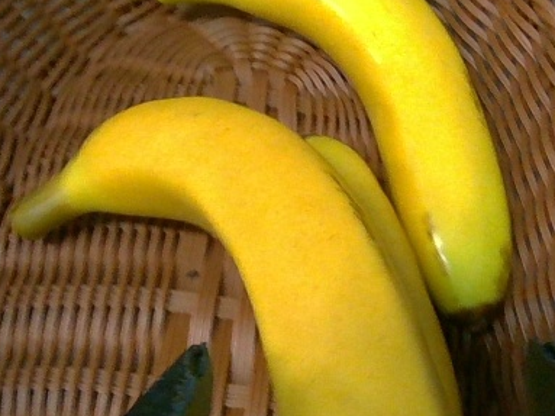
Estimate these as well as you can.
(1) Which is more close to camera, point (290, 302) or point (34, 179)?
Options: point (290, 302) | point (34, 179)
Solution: point (290, 302)
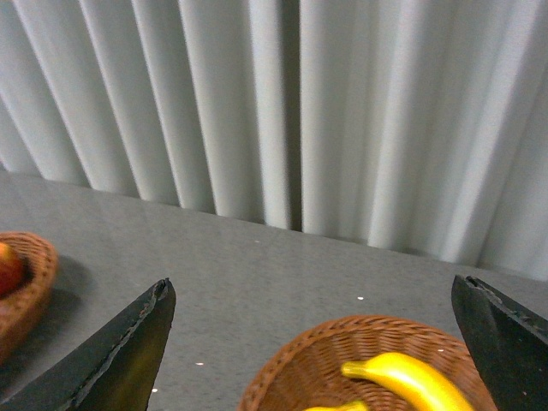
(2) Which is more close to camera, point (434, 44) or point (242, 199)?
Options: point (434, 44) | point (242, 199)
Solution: point (434, 44)
